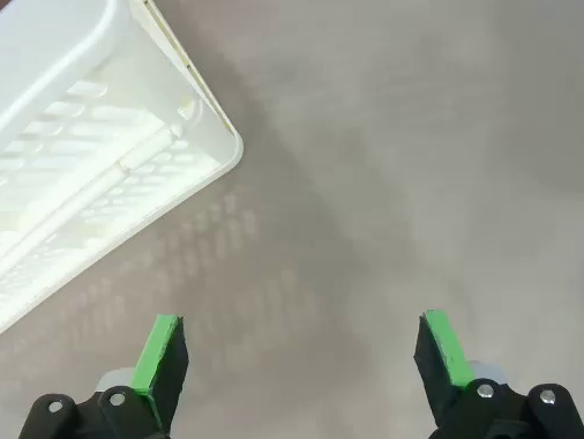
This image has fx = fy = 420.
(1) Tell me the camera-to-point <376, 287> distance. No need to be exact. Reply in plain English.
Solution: In this image, the depth of point <376, 287> is roughly 0.24 m.
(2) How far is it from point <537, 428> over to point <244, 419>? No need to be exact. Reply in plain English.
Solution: The 3D distance between point <537, 428> and point <244, 419> comes to 0.21 m.
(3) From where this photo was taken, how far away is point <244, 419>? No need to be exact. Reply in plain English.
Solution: Point <244, 419> has a depth from the camera of 0.25 m.
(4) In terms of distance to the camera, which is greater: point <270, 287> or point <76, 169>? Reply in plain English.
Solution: When point <270, 287> and point <76, 169> are compared by camera distance, the farther is point <270, 287>.
